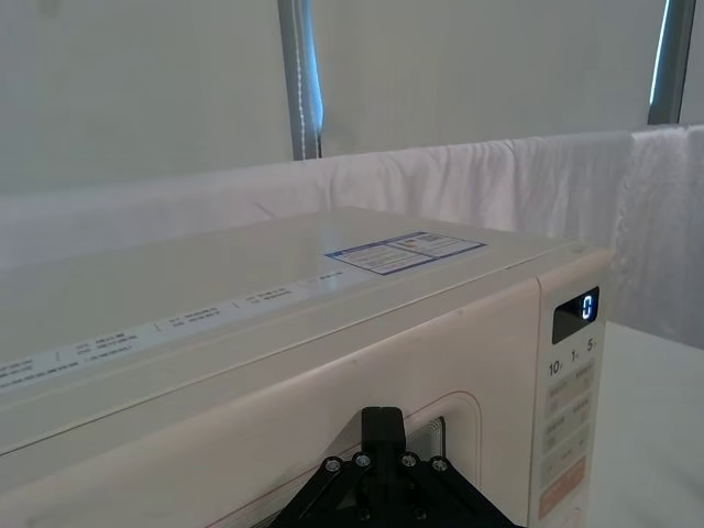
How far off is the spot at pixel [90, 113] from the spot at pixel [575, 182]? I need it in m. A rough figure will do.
~0.84 metres

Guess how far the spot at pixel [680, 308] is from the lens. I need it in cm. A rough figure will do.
Looks like 120 centimetres.

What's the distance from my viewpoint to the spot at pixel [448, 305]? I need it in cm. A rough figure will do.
It's roughly 21 centimetres from the lens.

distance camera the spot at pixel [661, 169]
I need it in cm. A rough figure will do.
The spot at pixel [661, 169] sits about 102 centimetres away.

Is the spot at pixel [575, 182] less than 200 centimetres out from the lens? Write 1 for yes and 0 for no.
1

